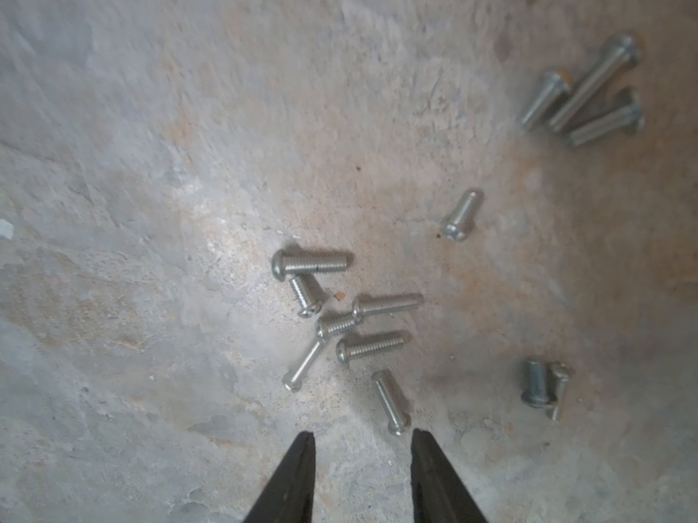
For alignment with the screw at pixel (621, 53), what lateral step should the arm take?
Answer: 6.7 centimeters right
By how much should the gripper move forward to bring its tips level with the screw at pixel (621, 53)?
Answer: approx. 3.2 centimeters
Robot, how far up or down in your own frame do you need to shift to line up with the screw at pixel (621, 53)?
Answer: 10.2 centimeters up
